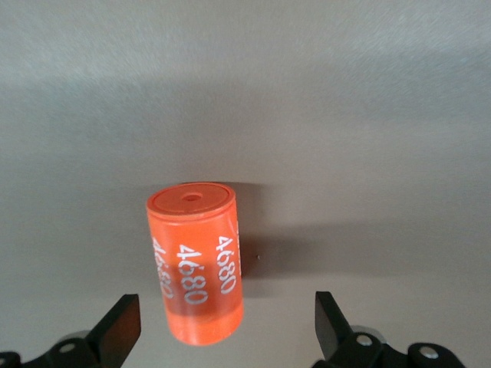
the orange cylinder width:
0.044 meters
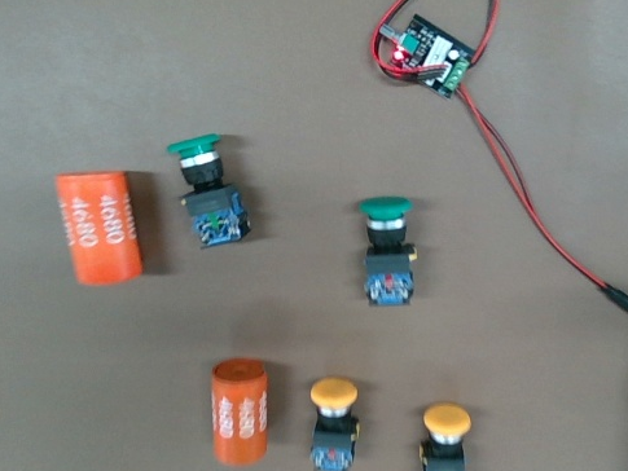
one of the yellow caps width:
0.040 meters
